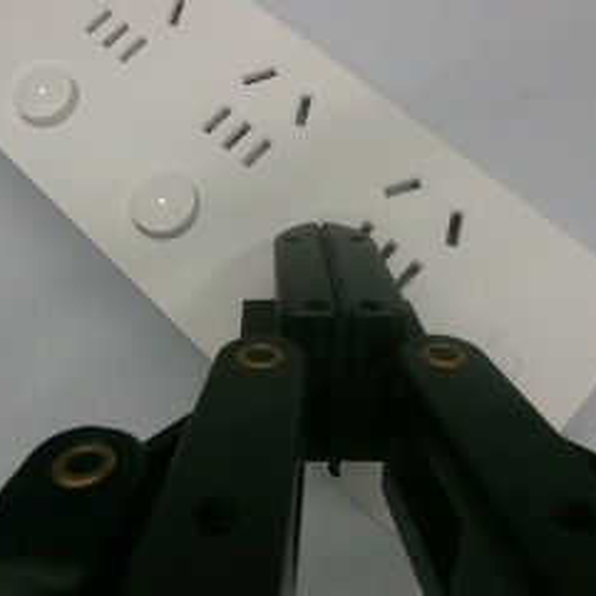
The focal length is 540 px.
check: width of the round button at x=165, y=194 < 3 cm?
Yep.

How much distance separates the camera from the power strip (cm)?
12.6 cm.

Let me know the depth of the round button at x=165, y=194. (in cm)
12.0 cm.

